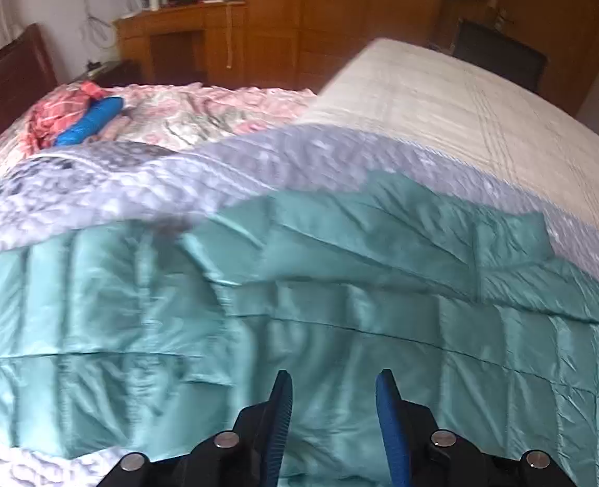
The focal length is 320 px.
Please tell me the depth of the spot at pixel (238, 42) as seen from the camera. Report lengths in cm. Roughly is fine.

181 cm

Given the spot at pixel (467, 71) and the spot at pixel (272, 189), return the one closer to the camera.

the spot at pixel (272, 189)

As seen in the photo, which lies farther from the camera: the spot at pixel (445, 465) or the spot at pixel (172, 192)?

the spot at pixel (172, 192)

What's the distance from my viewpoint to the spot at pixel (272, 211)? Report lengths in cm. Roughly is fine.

25 cm

